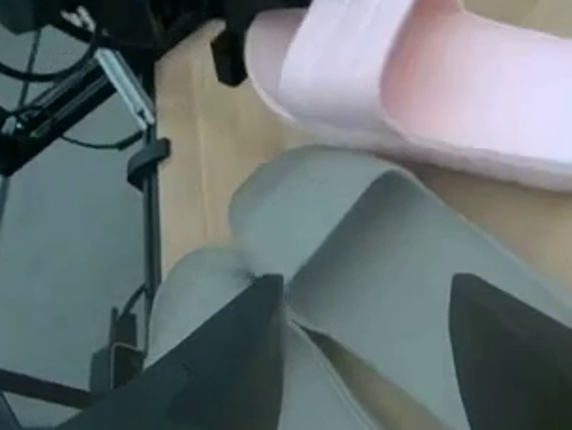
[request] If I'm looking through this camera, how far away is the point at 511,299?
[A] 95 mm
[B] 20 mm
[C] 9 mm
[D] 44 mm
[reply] [A] 95 mm
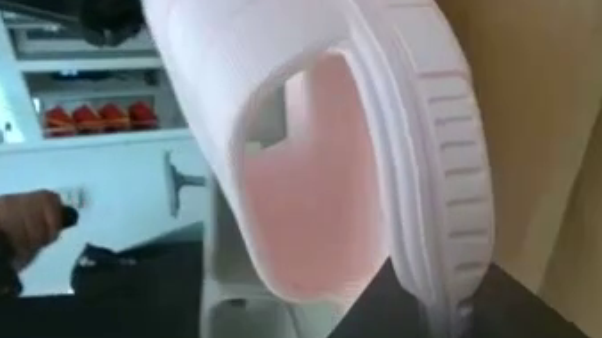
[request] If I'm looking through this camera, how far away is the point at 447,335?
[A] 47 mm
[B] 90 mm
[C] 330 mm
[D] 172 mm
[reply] [B] 90 mm
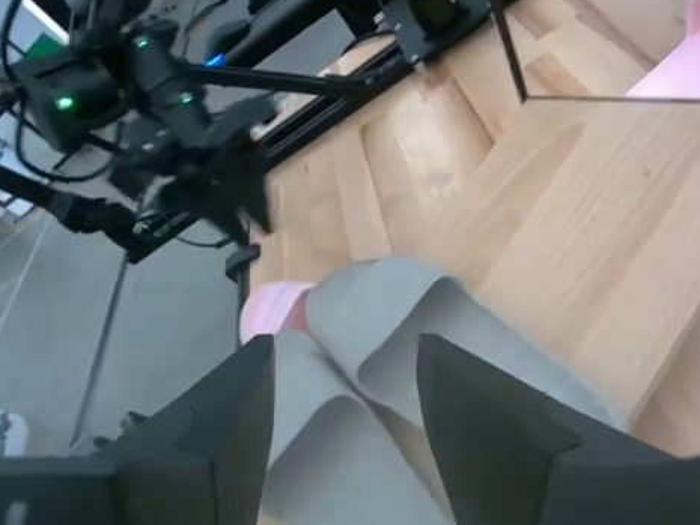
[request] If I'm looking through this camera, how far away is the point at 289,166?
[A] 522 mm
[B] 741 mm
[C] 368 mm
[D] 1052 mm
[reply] [B] 741 mm
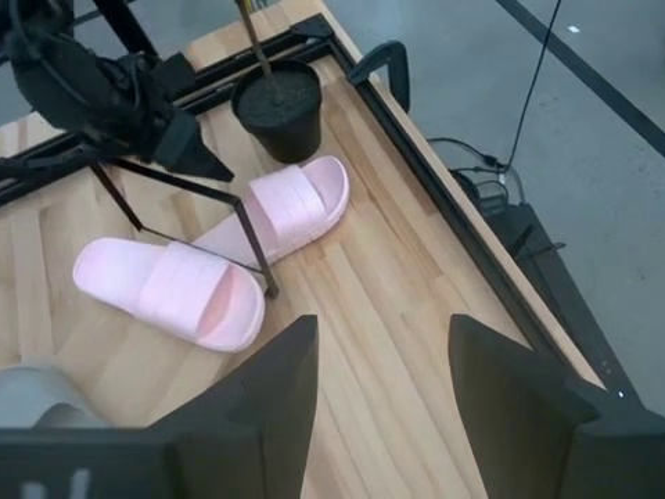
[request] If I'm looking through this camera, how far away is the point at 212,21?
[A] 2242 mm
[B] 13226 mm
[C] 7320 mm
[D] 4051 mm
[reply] [A] 2242 mm
